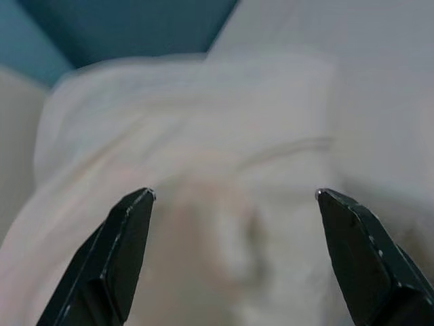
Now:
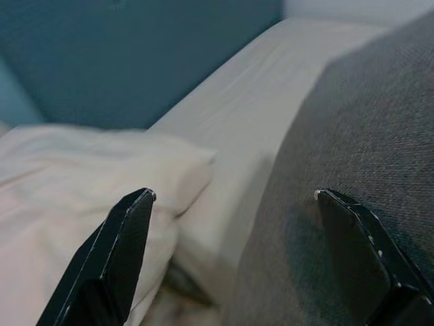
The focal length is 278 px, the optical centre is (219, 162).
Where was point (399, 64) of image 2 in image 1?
out of view
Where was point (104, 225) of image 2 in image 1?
on the gripper
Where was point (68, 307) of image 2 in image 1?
on the gripper
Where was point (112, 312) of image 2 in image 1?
on the gripper
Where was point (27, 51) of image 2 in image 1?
out of view
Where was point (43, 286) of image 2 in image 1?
hidden
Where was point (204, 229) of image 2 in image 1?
[389, 165]
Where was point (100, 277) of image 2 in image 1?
on the gripper
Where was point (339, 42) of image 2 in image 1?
out of view
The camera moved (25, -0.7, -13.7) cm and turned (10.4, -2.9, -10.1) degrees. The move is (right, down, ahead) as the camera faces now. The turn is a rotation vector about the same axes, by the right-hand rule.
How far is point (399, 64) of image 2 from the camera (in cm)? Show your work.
In image 1: out of view, so can't triangulate
Estimated depth ~ 13.1 cm
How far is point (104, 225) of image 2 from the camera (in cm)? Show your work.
In image 1: it moves with the camera, so can't triangulate
Estimated depth ~ 8.2 cm
